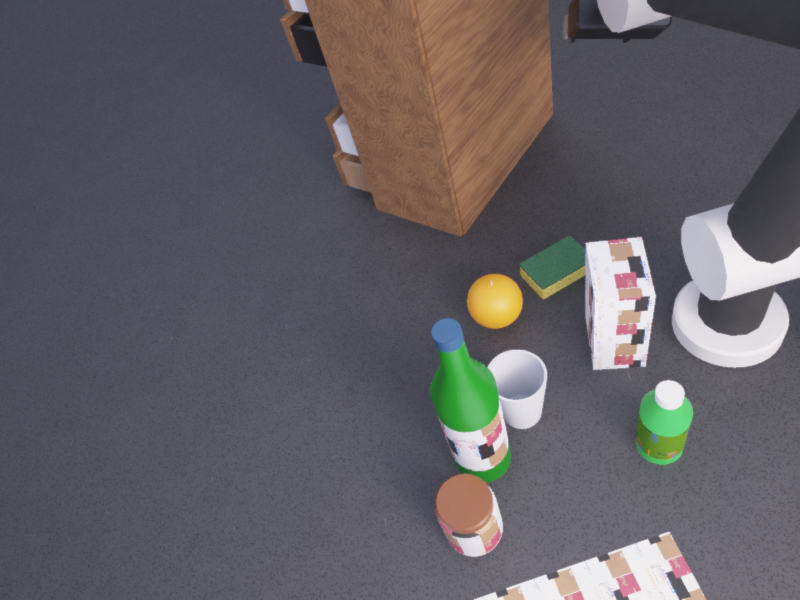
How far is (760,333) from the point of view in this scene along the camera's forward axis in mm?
849

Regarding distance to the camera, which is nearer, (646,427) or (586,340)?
(646,427)

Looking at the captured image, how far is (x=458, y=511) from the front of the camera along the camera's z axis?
2.403 feet

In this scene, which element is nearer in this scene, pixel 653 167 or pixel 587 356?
pixel 587 356

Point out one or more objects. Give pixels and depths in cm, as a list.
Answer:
- bottle [468, 406]: 69.5 cm

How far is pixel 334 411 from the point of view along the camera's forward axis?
3.160 feet

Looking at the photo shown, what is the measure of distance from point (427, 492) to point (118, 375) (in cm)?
59.3

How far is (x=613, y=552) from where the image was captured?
0.758 metres

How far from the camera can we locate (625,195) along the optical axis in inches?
43.19

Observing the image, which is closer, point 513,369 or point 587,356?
point 513,369

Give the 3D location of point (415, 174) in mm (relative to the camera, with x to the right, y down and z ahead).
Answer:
(26, -208, 1060)

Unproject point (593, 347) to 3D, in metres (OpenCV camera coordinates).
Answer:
(0.264, 0.065, 0.872)

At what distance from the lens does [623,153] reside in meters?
1.160

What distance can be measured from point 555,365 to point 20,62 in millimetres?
1945

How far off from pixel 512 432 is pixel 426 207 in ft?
1.414

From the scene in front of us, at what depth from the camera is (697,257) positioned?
0.791 metres

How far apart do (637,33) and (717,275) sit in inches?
16.32

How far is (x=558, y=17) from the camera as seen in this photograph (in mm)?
1475
